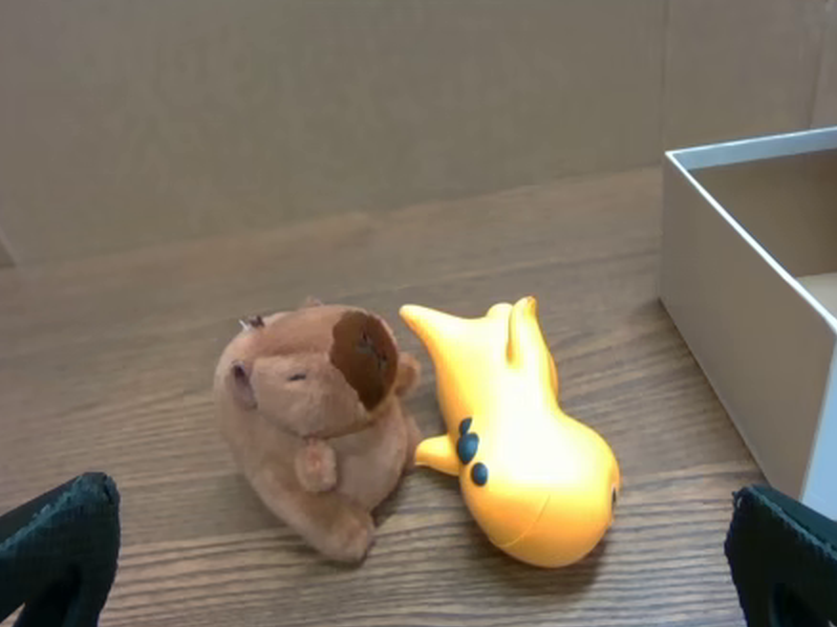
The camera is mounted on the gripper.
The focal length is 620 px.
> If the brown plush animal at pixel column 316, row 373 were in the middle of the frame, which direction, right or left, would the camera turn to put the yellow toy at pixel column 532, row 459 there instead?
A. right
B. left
A
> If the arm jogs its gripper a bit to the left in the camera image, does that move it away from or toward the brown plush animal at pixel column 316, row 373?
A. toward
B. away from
A
